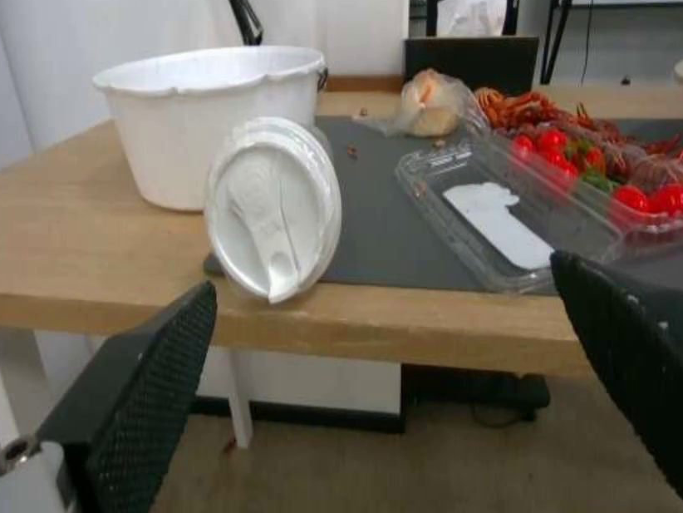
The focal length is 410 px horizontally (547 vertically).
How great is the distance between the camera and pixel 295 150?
23.8 cm

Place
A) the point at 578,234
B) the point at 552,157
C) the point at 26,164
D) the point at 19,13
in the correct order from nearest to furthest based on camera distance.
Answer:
the point at 578,234 → the point at 552,157 → the point at 26,164 → the point at 19,13

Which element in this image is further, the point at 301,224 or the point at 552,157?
the point at 552,157

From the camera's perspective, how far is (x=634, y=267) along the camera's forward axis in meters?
0.278

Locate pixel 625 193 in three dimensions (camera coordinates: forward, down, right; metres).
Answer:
(0.309, -0.037, 0.222)

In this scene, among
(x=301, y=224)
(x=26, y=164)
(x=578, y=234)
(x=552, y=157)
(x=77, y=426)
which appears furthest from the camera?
(x=26, y=164)

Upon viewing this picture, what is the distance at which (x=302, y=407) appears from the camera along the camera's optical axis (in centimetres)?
120.3

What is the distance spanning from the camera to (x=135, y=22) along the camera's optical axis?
2.906ft

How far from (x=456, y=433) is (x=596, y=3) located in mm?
2188

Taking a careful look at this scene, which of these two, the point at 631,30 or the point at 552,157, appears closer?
the point at 552,157

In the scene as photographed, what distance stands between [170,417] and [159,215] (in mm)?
336

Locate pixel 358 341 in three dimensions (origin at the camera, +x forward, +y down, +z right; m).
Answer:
(0.259, 0.041, 0.011)

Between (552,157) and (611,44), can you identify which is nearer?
(552,157)

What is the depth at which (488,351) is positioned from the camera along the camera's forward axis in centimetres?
24.3

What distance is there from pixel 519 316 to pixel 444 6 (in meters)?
0.632

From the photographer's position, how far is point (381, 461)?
1113 mm

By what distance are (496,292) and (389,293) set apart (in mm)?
71

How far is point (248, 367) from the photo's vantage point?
118.4 cm

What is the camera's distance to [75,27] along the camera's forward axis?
2.990 feet

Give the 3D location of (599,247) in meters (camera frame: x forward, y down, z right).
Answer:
(0.287, -0.005, 0.186)

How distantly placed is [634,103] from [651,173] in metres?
0.410

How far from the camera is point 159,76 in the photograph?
1.568 feet

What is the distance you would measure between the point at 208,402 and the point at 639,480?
1.202 m
